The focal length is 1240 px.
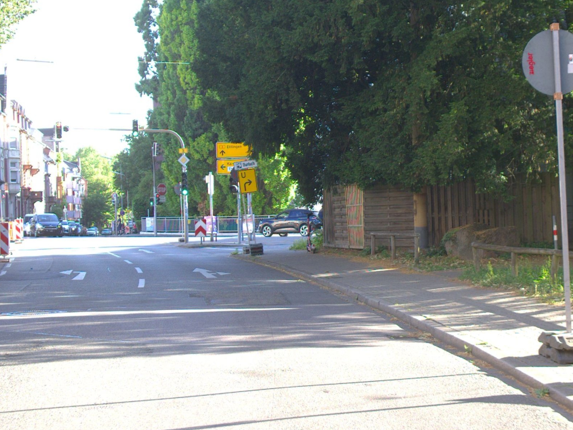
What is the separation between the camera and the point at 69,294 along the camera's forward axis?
21.3 m

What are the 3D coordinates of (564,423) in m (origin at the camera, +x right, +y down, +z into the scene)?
(1.85, 1.38, 8.23)

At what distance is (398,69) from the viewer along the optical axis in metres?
28.8

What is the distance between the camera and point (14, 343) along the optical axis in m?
13.8

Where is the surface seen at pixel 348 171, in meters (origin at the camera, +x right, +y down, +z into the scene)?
(1.67, -1.18, 33.47)

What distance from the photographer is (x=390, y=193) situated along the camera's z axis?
32.1 metres

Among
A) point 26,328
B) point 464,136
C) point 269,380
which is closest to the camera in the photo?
point 269,380

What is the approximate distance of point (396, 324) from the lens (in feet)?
50.9

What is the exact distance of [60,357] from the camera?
12.4 metres

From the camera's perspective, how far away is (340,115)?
111 feet

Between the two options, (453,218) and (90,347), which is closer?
(90,347)

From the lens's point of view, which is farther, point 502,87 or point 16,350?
point 502,87

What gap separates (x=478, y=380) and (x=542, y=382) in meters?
0.57

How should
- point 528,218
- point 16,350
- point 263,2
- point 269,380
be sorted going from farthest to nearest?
point 263,2 > point 528,218 > point 16,350 > point 269,380

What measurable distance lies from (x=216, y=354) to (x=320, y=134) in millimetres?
21862

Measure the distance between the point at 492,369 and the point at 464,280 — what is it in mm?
10062

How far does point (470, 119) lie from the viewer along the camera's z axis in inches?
1051

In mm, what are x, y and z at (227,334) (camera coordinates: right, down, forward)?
(-681, 1376, 14304)

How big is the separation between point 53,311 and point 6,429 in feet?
30.9

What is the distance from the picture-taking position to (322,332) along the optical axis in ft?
47.6

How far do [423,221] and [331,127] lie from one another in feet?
24.5

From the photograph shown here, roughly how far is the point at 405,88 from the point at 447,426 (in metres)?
20.4
